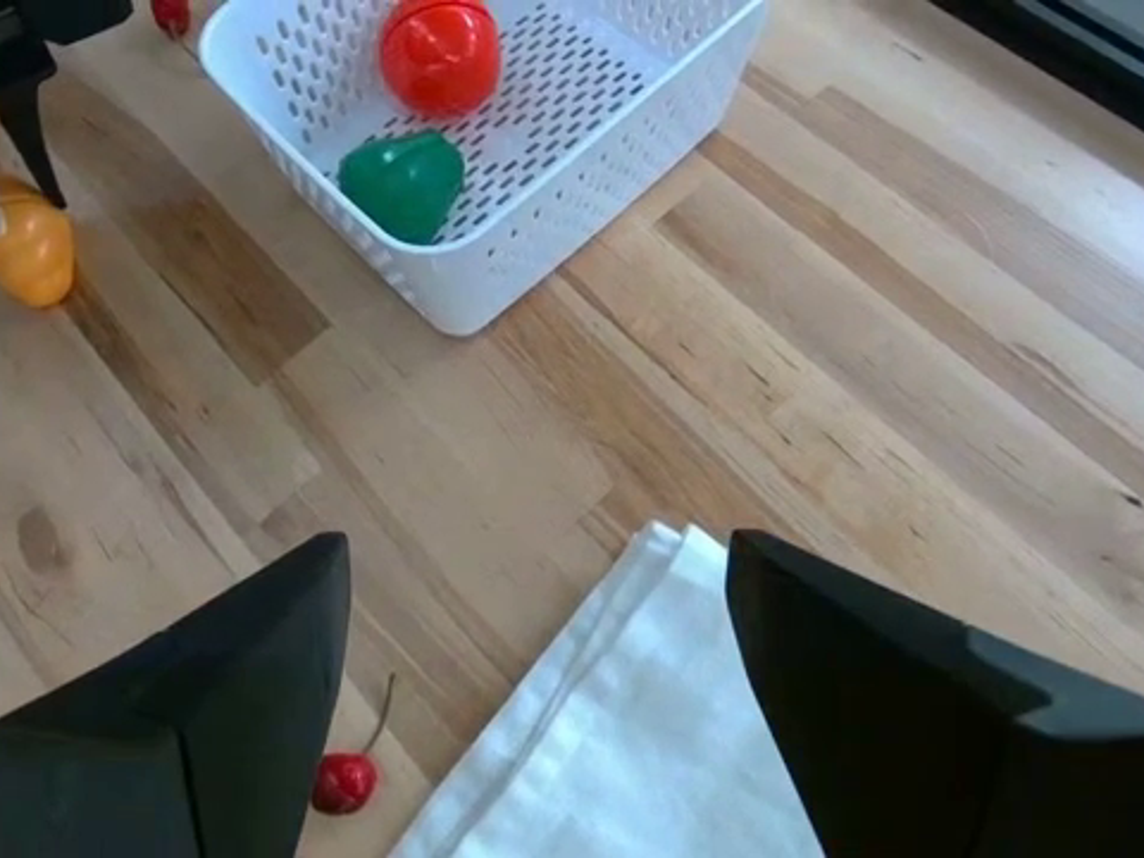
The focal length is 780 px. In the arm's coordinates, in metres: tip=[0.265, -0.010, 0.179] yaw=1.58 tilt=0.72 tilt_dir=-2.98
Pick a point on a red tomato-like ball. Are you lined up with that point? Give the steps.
Red tomato-like ball: at (439, 56)
Going straight down, the gripper lands at: (573, 657)
Offset right in the image ≈ -0.047 m
Offset up in the image ≈ 0.246 m
Image right, in the arm's axes = (cos(yaw), sin(yaw)) = (cos(1.58), sin(1.58)) = (-0.009, 1.000)
Image up, in the arm's axes = (-sin(yaw), cos(yaw)) = (-1.000, -0.009)
Move = offset right × image right + offset up × image up = -0.047 × (-0.009, 1.000) + 0.246 × (-1.000, -0.009) = (-0.246, -0.049) m
Goal = tip + move = (0.265, -0.010) + (-0.246, -0.049) = (0.019, -0.059) m
Length of the move = √((-0.246)² + (-0.049)²) = 0.251 m
Lined up (within 0.02 m)? 0.251 ≥ 0.02, so no
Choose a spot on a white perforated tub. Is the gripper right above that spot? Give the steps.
White perforated tub: at (485, 144)
Going straight down, the gripper lands at: (573, 657)
Offset right in the image ≈ -0.032 m
Offset up in the image ≈ 0.233 m
Image right, in the arm's axes = (cos(yaw), sin(yaw)) = (cos(1.58), sin(1.58)) = (-0.009, 1.000)
Image up, in the arm's axes = (-sin(yaw), cos(yaw)) = (-1.000, -0.009)
Move = offset right × image right + offset up × image up = -0.032 × (-0.009, 1.000) + 0.233 × (-1.000, -0.009) = (-0.233, -0.034) m
Goal = tip + move = (0.265, -0.010) + (-0.233, -0.034) = (0.032, -0.044) m
Length of the move = √((-0.233)² + (-0.034)²) = 0.235 m
Lined up (within 0.02 m)? 0.235 ≥ 0.02, so no
